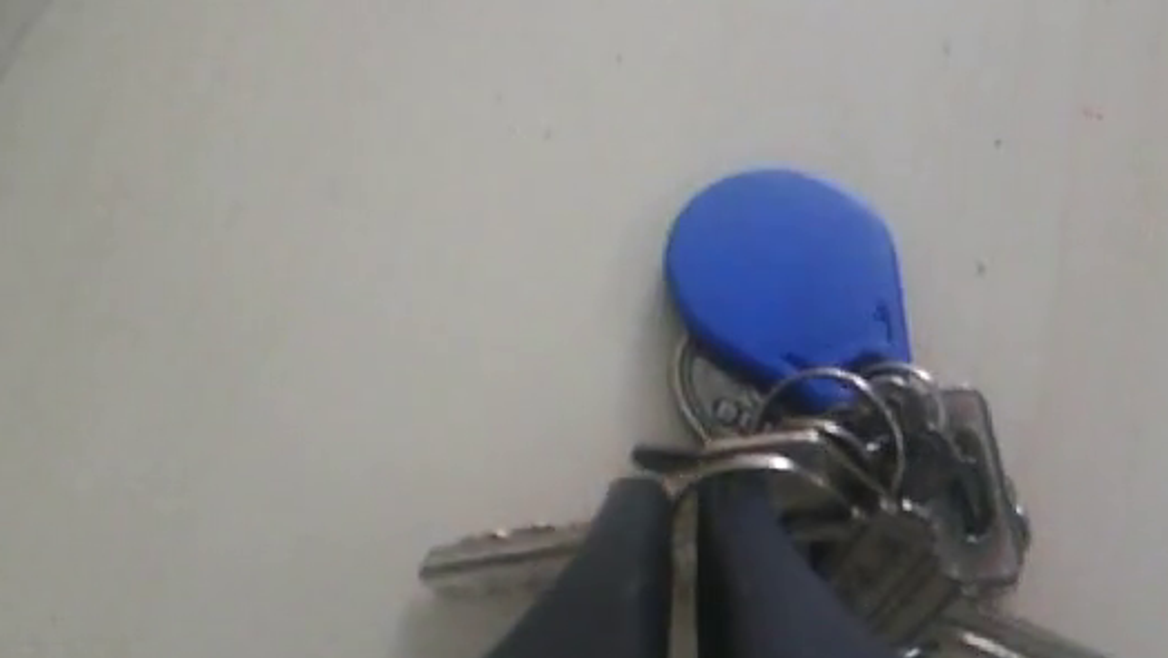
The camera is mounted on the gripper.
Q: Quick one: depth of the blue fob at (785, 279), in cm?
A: Looks like 14.3 cm.
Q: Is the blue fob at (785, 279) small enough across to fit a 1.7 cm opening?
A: nope
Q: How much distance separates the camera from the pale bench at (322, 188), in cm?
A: That's 15.7 cm.
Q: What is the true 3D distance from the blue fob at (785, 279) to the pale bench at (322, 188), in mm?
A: Looks like 68 mm.
